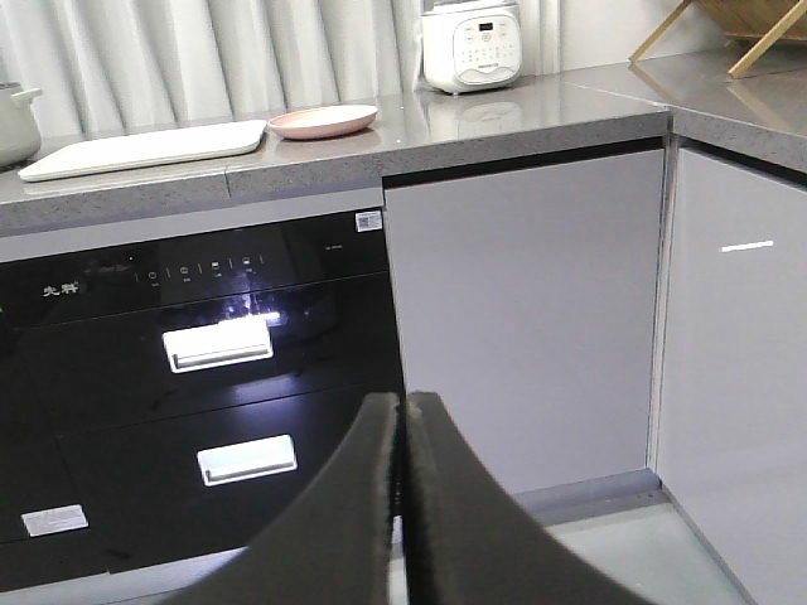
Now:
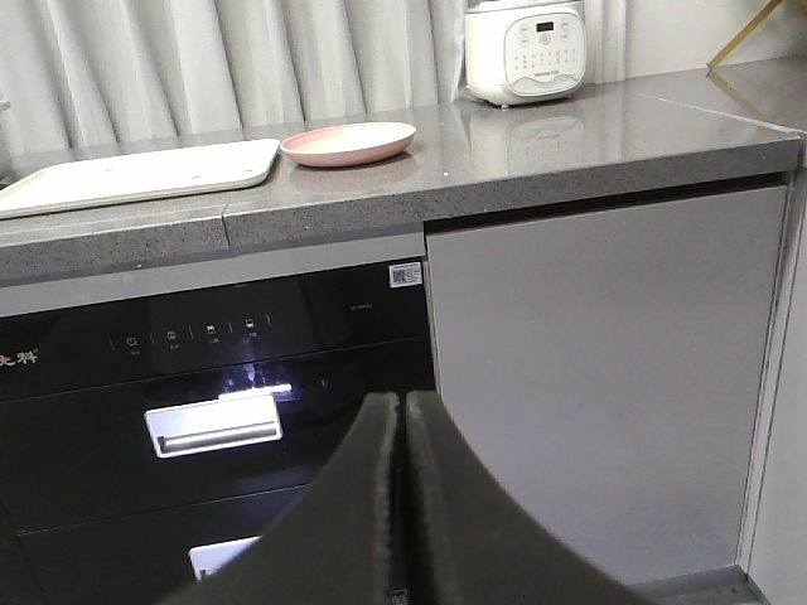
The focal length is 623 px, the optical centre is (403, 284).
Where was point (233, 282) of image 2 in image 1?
[233, 227]
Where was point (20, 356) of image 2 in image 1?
[64, 287]
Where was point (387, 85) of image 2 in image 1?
[358, 77]
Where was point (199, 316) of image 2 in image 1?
[205, 255]
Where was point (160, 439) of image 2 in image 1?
[174, 357]
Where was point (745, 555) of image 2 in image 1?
[653, 458]
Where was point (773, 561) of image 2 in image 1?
[673, 457]
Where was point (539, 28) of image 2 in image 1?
[481, 28]
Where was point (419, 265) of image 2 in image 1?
[379, 213]
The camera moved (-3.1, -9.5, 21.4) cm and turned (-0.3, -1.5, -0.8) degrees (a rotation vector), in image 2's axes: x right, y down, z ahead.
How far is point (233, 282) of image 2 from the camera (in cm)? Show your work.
Same point in image 1: (233, 227)
Lens distortion: small
With the camera's turn undone = (233, 227) rotated by (0.3, 1.5, 0.8) degrees = (251, 222)
Disparity in y = 222 − 282 = -60 px
Pixels from centre = 222 − 284 = -62 px
Depth = (focal length × move down − pixels from centre × move ahead) / disparity = (623 × (-9.5) − (-62) × 21.4) / (-60) = (-5918.5 − (-1326.8)) / (-60) = -4591.7 / (-60) = 76.5 cm
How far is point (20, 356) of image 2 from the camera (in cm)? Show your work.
Same point in image 1: (64, 287)
Lens distortion: small
With the camera's turn undone = (64, 287) rotated by (0.3, 1.5, 0.8) degrees = (85, 279)
Disparity in y = 279 − 356 = -77 px
Pixels from centre = 279 − 284 = -5 px
Depth = (focal length × move down − pixels from centre × move ahead) / disparity = (623 × (-9.5) − (-5) × 21.4) / (-77) = (-5918.5 − (-107)) / (-77) = -5811.5 / (-77) = 75.5 cm
